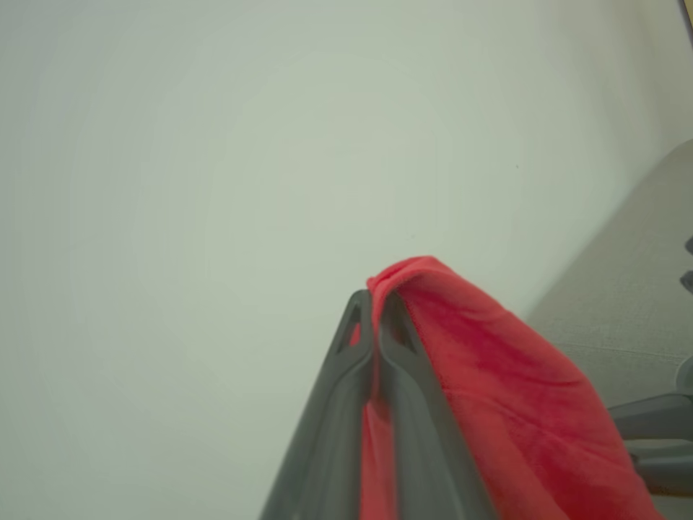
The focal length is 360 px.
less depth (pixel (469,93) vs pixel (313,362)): Pixel (313,362).
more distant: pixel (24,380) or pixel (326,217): Pixel (326,217).
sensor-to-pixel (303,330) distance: 52.2cm.
